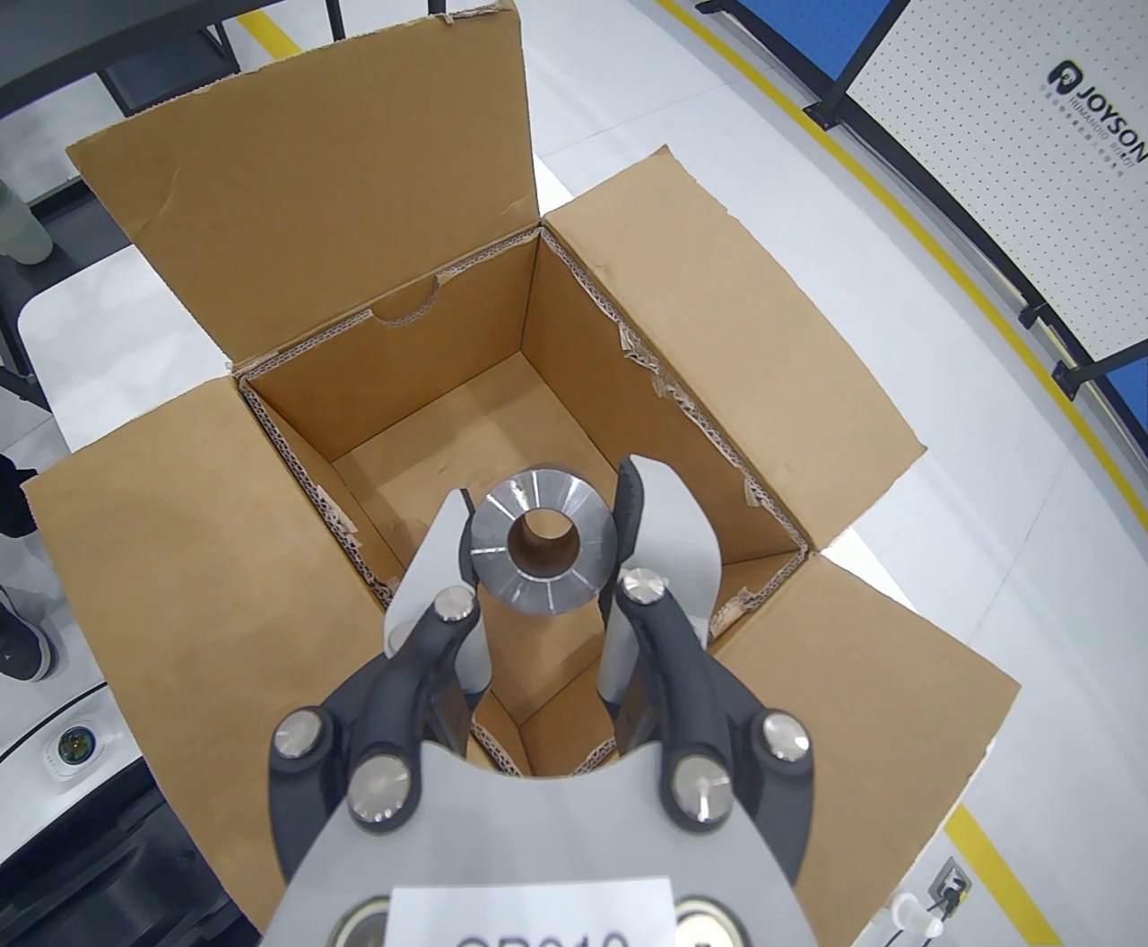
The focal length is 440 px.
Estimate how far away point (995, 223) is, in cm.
152.4
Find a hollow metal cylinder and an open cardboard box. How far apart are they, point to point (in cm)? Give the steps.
Hollow metal cylinder: at (491, 540), depth ≈ 11.3 cm
Open cardboard box: at (430, 358), depth ≈ 36.0 cm
Gap across the image ≈ 14.7 cm
Depth gap = 36.0 - 11.3 = 24.7 cm
Distance = √(gap across the image² + depth gap²) = √(14.7² + 24.7²) = 28.7 cm
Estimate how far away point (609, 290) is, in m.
0.303
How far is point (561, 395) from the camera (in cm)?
43.7
